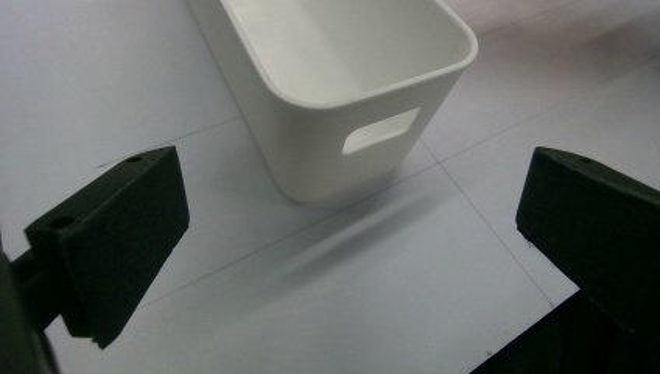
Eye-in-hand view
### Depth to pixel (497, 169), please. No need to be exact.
23 cm

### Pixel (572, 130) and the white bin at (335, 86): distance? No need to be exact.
18 cm

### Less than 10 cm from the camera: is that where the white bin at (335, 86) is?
no

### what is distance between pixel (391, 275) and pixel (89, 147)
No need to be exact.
20 cm

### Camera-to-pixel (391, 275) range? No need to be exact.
19 cm

